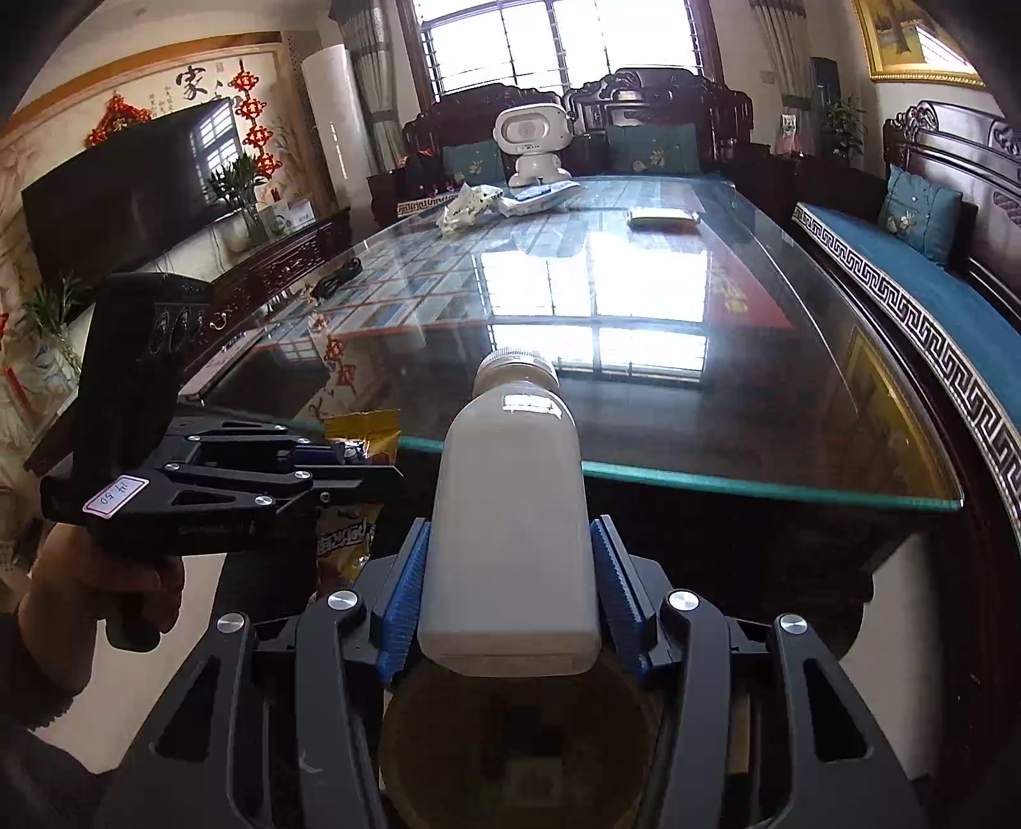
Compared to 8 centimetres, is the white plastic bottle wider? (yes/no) No
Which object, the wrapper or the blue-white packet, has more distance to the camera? The blue-white packet, by depth.
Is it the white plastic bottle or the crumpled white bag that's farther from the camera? The farther one is the crumpled white bag.
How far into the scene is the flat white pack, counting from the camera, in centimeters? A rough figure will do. Approximately 55 centimetres.
